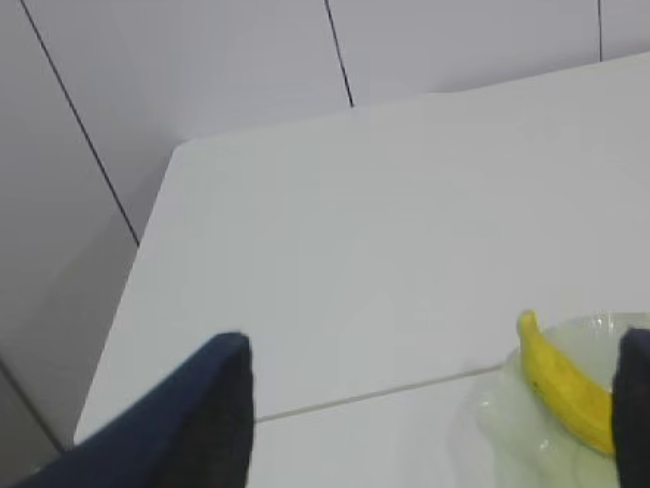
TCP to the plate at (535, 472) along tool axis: 0.317 m.
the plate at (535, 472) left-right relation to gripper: Right.
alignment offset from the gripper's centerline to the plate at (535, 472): Right 0.080 m and down 0.305 m.
